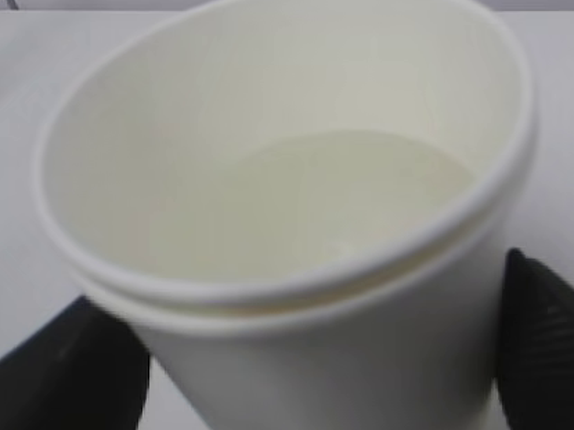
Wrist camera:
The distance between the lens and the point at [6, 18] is 16.0in.
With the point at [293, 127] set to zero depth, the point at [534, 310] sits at -1.4in.
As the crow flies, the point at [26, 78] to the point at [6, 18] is 3.7in.
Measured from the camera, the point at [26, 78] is 13.3in away.
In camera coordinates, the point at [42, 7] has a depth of 16.6in.
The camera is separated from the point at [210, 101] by 5.1in.
